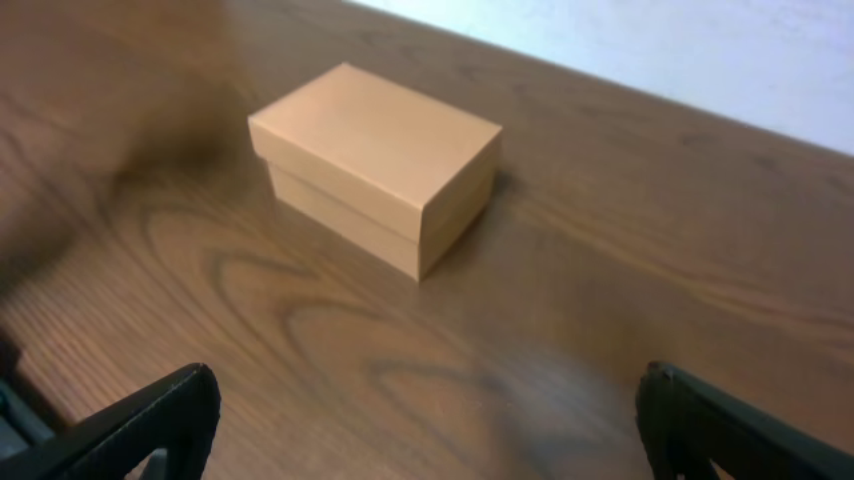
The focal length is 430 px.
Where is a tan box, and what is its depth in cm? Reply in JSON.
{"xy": [380, 158], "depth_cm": 36.4}
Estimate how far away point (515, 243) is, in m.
0.44
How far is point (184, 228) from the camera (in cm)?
44.5
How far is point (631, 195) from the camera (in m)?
0.50
